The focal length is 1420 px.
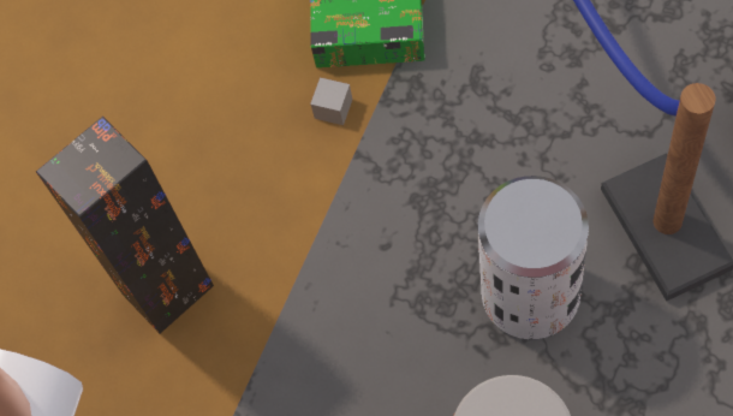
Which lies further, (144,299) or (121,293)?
(121,293)

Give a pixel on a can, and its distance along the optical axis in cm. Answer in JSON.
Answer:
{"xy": [531, 256], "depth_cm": 83.4}

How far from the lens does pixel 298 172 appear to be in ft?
3.308

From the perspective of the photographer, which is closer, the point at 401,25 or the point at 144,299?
the point at 144,299

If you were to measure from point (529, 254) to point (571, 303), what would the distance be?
85 mm

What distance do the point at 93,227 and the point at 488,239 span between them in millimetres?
229

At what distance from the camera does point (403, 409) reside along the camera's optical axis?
930 millimetres

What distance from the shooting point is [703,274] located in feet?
3.059

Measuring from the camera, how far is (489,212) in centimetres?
84.8

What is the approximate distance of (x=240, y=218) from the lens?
3.274ft

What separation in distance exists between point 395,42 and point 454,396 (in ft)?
0.840

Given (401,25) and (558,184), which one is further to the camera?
(401,25)

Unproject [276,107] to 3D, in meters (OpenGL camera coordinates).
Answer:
(-0.065, 0.073, -1.031)

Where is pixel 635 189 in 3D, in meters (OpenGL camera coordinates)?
(0.183, 0.013, -0.962)

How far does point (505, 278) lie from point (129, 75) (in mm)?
359

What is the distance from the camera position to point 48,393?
30.00 inches

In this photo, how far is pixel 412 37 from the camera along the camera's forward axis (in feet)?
3.306

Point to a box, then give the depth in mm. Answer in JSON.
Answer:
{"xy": [365, 4], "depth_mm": 1023}

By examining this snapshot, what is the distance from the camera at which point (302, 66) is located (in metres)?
1.043
